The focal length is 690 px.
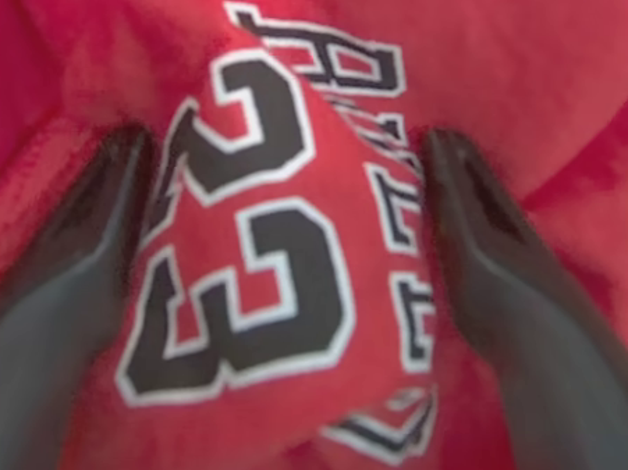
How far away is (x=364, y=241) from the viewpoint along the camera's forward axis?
0.078 metres

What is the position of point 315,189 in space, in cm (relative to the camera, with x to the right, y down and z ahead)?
(0.0, -0.5, 7.6)

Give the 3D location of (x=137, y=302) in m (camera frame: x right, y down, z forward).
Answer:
(-0.022, 0.008, 0.085)

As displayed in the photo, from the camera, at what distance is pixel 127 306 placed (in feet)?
0.282

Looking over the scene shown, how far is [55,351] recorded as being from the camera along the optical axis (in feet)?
0.240

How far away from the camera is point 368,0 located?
0.286ft

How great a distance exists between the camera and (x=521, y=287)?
80 millimetres

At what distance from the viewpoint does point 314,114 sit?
0.257 ft

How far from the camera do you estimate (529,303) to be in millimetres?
79

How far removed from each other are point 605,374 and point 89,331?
5.5cm

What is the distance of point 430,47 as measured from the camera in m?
0.091

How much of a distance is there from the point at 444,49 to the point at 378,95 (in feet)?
0.037

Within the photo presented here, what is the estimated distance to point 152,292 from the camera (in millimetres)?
84

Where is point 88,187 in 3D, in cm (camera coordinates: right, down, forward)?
(-3.0, -0.6, 8.8)

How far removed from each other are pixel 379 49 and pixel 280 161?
0.027m
